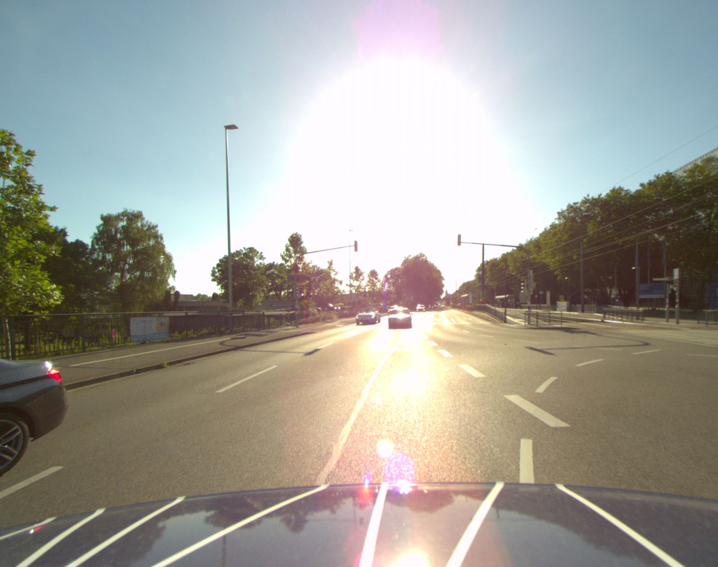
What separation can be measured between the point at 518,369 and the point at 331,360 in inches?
223

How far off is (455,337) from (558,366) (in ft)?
28.9

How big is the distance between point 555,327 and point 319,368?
1722cm

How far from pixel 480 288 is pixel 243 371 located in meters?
39.3

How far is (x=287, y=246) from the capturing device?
112 ft

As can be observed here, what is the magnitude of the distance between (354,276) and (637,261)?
49.0 meters

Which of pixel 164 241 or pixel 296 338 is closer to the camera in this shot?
pixel 296 338

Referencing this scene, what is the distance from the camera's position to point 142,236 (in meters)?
46.8

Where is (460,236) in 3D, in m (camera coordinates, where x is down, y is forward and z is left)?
(-3.32, 24.23, -7.39)

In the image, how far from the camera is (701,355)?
362 inches

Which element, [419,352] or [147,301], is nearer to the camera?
[419,352]

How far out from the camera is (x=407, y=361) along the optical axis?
9.83m

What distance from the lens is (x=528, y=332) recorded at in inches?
729

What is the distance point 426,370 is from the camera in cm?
863

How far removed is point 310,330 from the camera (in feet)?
78.3

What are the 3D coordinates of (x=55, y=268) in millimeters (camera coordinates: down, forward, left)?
(-1261, 35344, 28871)

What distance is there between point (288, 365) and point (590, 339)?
1296 centimetres

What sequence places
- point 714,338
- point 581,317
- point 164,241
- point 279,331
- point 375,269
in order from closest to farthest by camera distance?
point 714,338
point 279,331
point 581,317
point 164,241
point 375,269

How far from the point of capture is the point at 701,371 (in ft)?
23.6

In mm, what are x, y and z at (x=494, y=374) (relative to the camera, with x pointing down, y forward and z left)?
(2192, 7775, -3281)

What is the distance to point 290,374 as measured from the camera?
880 cm

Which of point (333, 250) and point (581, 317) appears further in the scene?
point (581, 317)

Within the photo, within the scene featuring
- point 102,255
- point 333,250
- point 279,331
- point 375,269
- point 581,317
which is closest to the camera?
point 279,331
